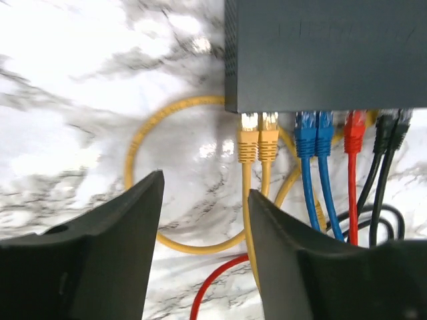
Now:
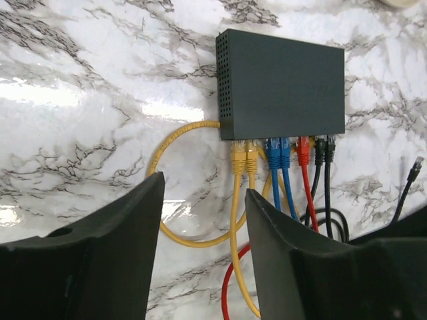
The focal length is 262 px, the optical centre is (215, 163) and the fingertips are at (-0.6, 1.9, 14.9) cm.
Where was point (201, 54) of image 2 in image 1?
[178, 25]
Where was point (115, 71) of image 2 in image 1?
[59, 78]
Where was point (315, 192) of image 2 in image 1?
[369, 185]
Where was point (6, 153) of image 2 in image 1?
out of view
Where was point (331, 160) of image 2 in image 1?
[398, 146]
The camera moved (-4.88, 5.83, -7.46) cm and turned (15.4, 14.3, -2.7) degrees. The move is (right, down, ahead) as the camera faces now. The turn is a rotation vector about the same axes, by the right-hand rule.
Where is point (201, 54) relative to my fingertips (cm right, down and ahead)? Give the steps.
Same point in image 1: (178, 25)
Lens distortion: small
With the camera's turn undone = (178, 25) rotated by (-15.4, -14.3, 2.7) degrees = (119, 97)
Disparity in x = 119 - 201 = -82 px
Pixels from centre = 119 - 215 = -96 px
Depth = (focal length * move right - pixels from centre * move ahead) / disparity = (262 * (-4.88) - (-96) * (-7.46)) / (-82) = (-1278.56 - 716.16) / (-82) = -1994.72 / (-82) = 24.3 cm
Right of the camera = (x - centre x) * depth / focal length = (201 - 215) * 24.3 / 262 = -1.3 cm
Down from the camera = (y - centre y) * depth / focal length = (54 - 163) * 24.3 / 262 = -10.1 cm
From the fingertips = (right, down, depth) - fingertips = (-1.3, -10.1, 24.3) - (-0.6, 1.9, 14.9) = (-0.7, -12.0, 9.4) cm
Would the fingertips close on that exact spot? no
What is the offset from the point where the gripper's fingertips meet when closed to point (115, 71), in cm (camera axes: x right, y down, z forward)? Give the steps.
Same point in image 1: (59, 78)
Lens distortion: small
With the camera's turn undone = (59, 78) rotated by (-15.4, -14.3, 2.7) degrees = (-30, 132)
Disparity in x = -30 - 115 = -145 px
Pixels from centre = -30 - 215 = -245 px
Depth = (focal length * move right - pixels from centre * move ahead) / disparity = (262 * (-4.88) - (-245) * (-7.46)) / (-145) = (-1278.56 - 1827.7) / (-145) = -3106.26 / (-145) = 21.4 cm
Right of the camera = (x - centre x) * depth / focal length = (115 - 215) * 21.4 / 262 = -8.2 cm
Down from the camera = (y - centre y) * depth / focal length = (71 - 163) * 21.4 / 262 = -7.5 cm
From the fingertips = (right, down, depth) - fingertips = (-8.2, -7.5, 21.4) - (-0.6, 1.9, 14.9) = (-7.6, -9.4, 6.5) cm
Would the fingertips close on that exact spot? no
